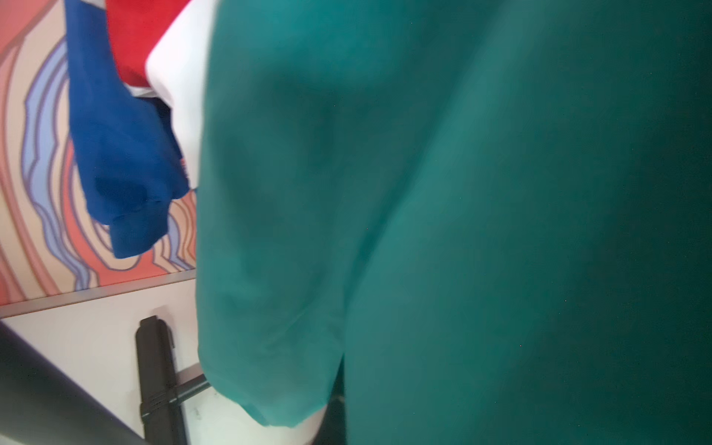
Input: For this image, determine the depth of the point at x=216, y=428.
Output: 32.0 cm.
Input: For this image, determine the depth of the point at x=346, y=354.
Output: 7.6 cm.
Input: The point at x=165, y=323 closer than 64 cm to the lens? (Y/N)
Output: Y.
